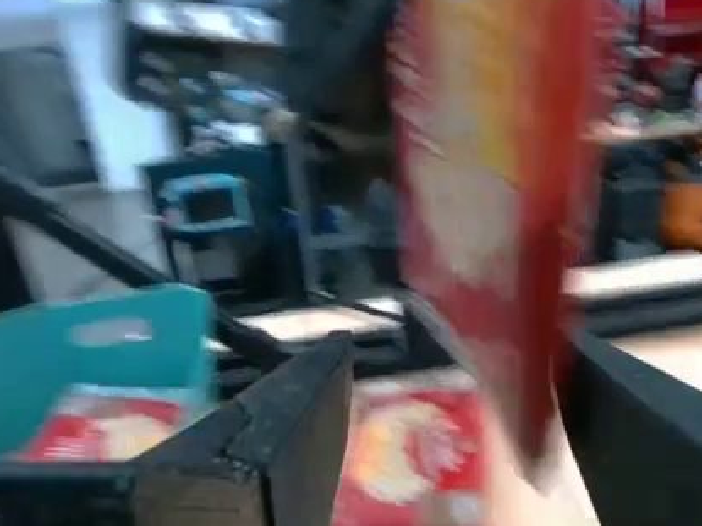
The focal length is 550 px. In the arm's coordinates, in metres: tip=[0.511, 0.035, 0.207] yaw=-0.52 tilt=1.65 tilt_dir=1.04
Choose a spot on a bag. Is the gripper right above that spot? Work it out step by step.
Bag: pixel (498, 203)
Spot straight below the gripper: (452, 359)
Gap right in the image ≈ 0.010 m
Gap up in the image ≈ -0.008 m (measured in the arm's xy plane; from this camera angle, the point appears above the landing spot)
Image right, in the arm's axes = (cos(yaw), sin(yaw)) = (cos(-0.52), sin(-0.52)) = (0.868, -0.497)
Image up, in the arm's axes = (-sin(yaw), cos(yaw)) = (0.497, 0.868)
Move = gap right * image right + gap up * image up = 0.010 * (0.868, -0.497) + (-0.008) * (0.497, 0.868) = (0.005, -0.012) m
New position = tip + move = (0.511, 0.035) + (0.005, -0.012) = (0.516, 0.023) m
Length of the move = sqrt(0.005^2 + (-0.012)^2) = 0.013 m
Lined up (within 0.02 m)? 0.013 < 0.02, so yes
